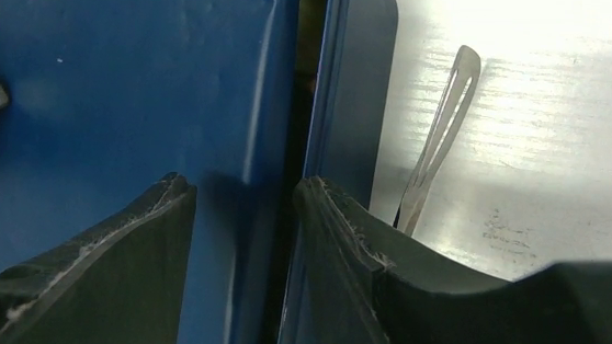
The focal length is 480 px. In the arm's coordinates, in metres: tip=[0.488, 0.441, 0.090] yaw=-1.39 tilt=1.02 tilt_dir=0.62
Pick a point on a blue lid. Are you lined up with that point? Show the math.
Blue lid: pixel (143, 16)
Spot straight below the gripper: (244, 181)
Offset right in the picture: about -0.043 m
Offset up in the picture: about 0.057 m
Picture right, in the arm's axes = (cos(yaw), sin(yaw)) = (cos(-1.39), sin(-1.39)) = (0.180, -0.984)
Picture up, in the arm's axes = (-sin(yaw), cos(yaw)) = (0.984, 0.180)
Move = offset right * picture right + offset up * picture up = -0.043 * (0.180, -0.984) + 0.057 * (0.984, 0.180) = (0.048, 0.053) m
Target = tip + move = (0.488, 0.441) + (0.048, 0.053) = (0.536, 0.494) m
Length of the move = sqrt(0.048^2 + 0.053^2) = 0.072 m
Lined up (within 0.02 m)? 0.072 >= 0.02, so no
